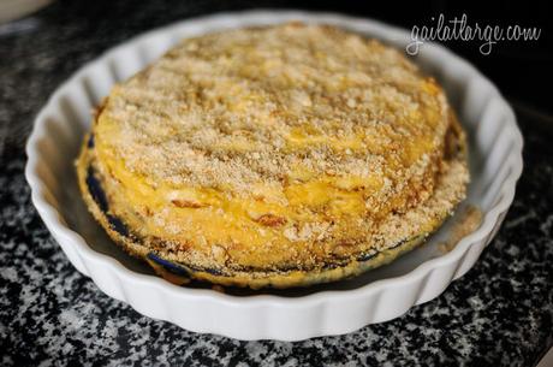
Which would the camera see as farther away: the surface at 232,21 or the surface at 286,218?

the surface at 232,21

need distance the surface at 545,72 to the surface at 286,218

27.2 centimetres

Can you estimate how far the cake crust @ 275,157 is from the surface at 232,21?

21.8 centimetres

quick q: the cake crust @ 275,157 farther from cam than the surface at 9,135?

no

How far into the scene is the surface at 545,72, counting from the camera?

64.7 centimetres

